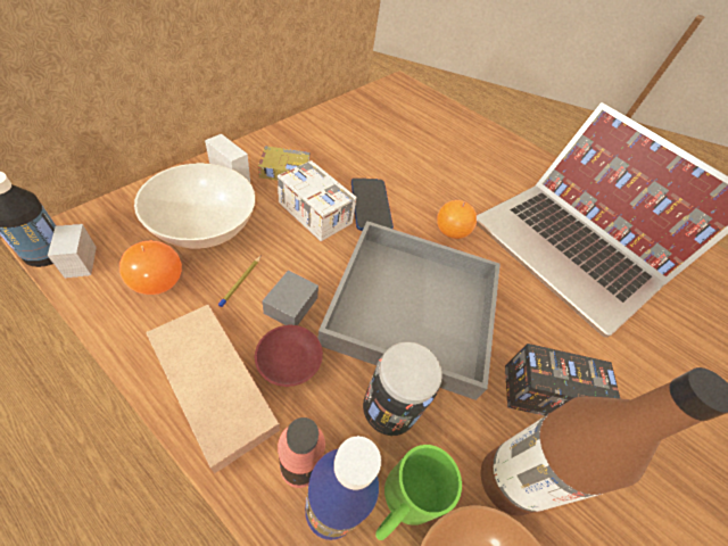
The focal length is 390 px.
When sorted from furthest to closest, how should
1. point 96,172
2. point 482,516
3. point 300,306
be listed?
point 96,172
point 300,306
point 482,516

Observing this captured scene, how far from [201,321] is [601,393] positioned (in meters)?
0.527

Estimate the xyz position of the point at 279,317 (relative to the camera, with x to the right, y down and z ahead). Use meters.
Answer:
(-0.123, 0.065, 0.566)

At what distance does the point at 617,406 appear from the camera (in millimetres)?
312

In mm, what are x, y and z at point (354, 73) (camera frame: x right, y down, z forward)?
(-29, -593, 1163)

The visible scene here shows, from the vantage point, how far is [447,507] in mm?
392

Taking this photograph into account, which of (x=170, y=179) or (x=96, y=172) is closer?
(x=170, y=179)

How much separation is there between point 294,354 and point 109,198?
1.439 feet

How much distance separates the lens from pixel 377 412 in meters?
0.459

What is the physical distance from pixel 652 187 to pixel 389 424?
65.3 cm

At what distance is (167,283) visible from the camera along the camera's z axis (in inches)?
21.63

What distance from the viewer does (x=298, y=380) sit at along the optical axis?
20.28 inches

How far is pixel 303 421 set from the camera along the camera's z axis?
0.368 metres

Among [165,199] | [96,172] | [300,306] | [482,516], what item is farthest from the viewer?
[96,172]

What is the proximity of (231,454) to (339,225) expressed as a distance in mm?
399

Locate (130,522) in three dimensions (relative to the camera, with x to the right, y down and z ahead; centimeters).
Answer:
(-60.1, 64.2, 100.7)

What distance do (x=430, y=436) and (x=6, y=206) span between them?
616 millimetres

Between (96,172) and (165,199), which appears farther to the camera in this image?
(96,172)

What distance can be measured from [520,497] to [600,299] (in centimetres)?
40.5

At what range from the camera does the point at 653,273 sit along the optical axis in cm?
73.7

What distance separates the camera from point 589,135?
0.774 m

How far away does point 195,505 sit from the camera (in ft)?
3.441
